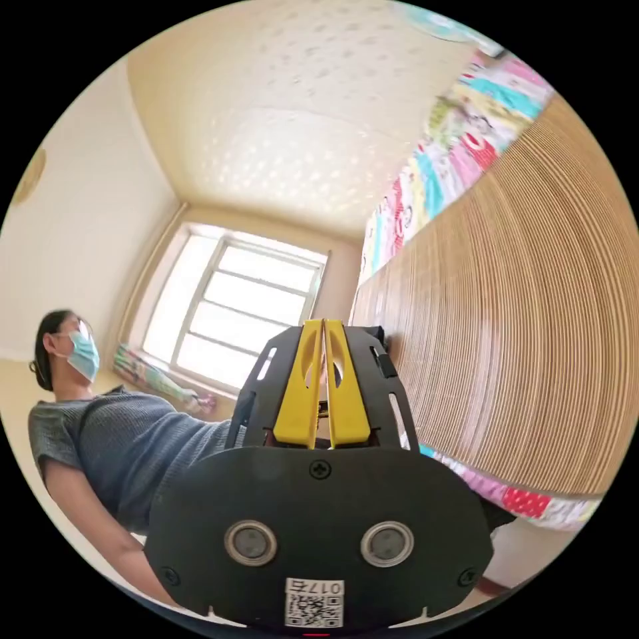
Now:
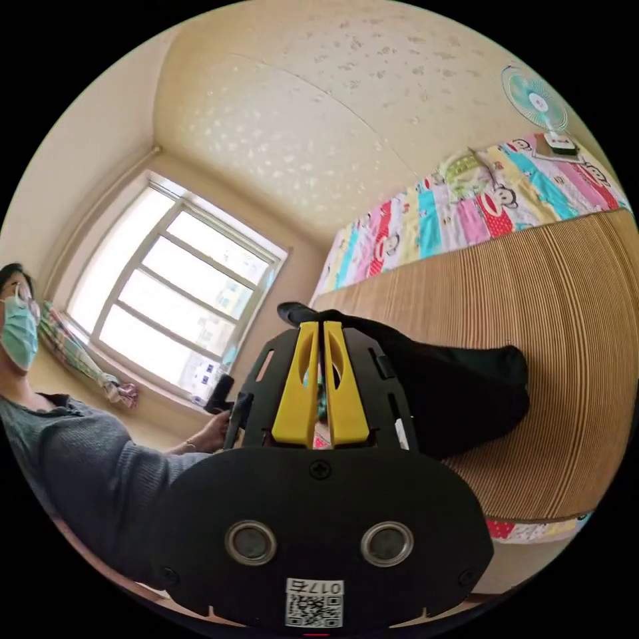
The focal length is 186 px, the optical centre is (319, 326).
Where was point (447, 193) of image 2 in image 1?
[437, 148]
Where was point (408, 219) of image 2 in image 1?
[415, 188]
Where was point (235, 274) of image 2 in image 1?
[286, 287]
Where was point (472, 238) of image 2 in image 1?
[468, 180]
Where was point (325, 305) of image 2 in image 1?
[366, 292]
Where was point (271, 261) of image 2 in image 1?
[315, 267]
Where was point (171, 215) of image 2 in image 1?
[218, 253]
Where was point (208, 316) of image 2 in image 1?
[270, 328]
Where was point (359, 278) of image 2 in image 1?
[388, 258]
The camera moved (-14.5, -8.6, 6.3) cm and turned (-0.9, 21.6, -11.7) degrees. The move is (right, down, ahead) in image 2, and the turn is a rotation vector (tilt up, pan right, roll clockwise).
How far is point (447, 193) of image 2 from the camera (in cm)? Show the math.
In image 1: (437, 148)
Lens distortion: too large to triangulate
Estimated depth ≈ 66.4 cm
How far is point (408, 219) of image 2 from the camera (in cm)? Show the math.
In image 1: (415, 188)
Lens distortion: too large to triangulate
Estimated depth ≈ 86.1 cm
